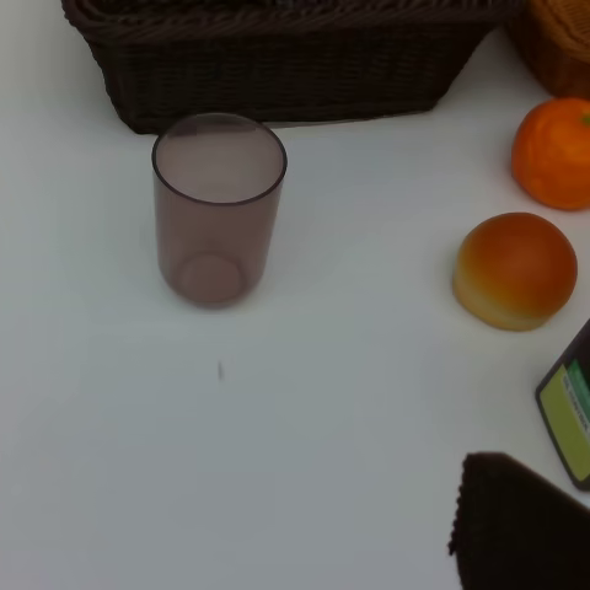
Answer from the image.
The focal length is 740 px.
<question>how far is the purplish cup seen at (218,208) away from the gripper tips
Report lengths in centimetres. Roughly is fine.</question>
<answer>24 cm.</answer>
